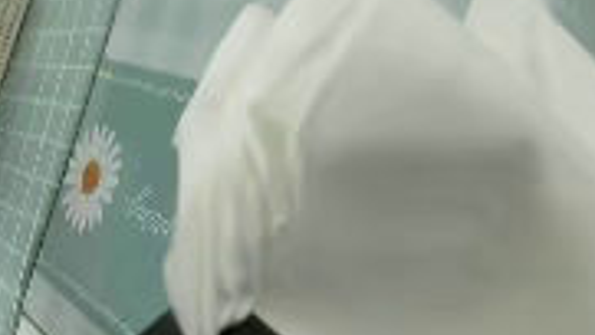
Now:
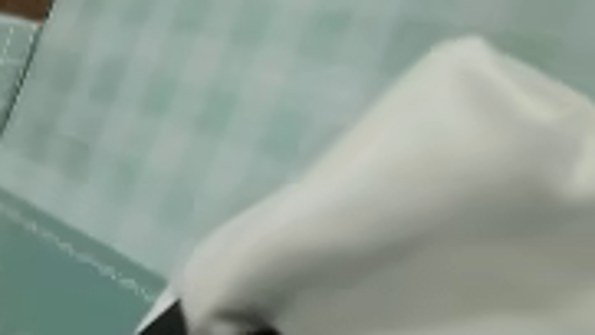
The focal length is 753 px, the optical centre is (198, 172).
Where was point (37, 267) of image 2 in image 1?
[154, 122]
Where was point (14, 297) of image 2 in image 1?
[134, 154]
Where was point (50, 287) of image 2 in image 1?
[167, 135]
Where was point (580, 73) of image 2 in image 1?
out of view
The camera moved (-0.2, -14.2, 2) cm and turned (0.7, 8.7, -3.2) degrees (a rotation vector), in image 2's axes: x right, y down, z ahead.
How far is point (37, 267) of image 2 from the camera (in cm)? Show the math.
In image 1: (154, 122)
Lens distortion: small
Corrected for the turn = (154, 122) rotated by (-0.7, -8.7, 3.2) degrees = (40, 125)
Shift in y = 125 - 267 = -142 px
Pixels from centre = 125 - 172 = -47 px
Depth = (focal length * move down - pixels from centre * move ahead) / shift = (753 * (-14.2) - (-47) * 2) / (-142) = (-10692.6 - (-94)) / (-142) = -10598.6 / (-142) = 74.6 cm
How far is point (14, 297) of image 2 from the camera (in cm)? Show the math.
In image 1: (134, 154)
Lens distortion: small
Corrected for the turn = (134, 154) rotated by (-0.7, -8.7, 3.2) degrees = (17, 156)
Shift in y = 156 - 297 = -141 px
Pixels from centre = 156 - 172 = -16 px
Depth = (focal length * move down - pixels from centre * move ahead) / shift = (753 * (-14.2) - (-16) * 2) / (-141) = (-10692.6 - (-32)) / (-141) = -10660.6 / (-141) = 75.6 cm
